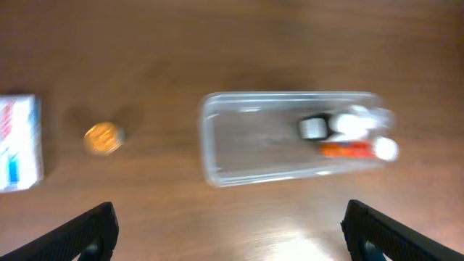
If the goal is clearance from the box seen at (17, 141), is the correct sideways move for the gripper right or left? right
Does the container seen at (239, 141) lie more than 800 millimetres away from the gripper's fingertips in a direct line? no
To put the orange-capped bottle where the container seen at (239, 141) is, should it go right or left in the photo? right
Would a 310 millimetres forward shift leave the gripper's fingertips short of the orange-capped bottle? no
